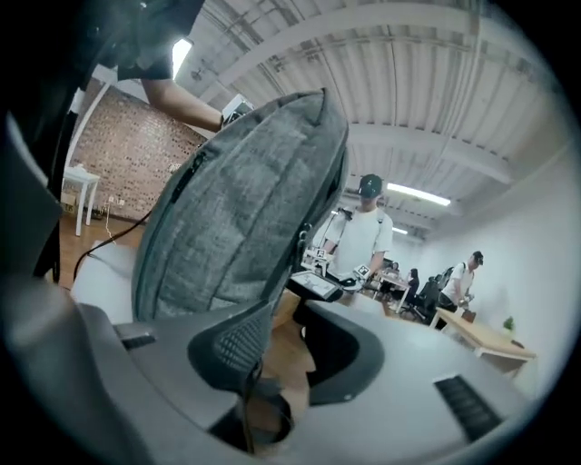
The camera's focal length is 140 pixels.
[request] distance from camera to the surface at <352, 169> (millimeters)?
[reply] About 3038 millimeters.
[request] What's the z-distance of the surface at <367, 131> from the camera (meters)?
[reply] That's 1.647 meters.
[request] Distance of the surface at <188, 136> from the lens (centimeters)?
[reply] Close to 228.6 centimeters.
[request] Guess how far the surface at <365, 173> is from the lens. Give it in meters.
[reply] 2.996 meters, roughly.
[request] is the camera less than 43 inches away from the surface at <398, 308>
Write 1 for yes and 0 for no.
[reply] 0
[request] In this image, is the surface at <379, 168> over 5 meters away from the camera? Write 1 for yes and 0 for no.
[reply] 0
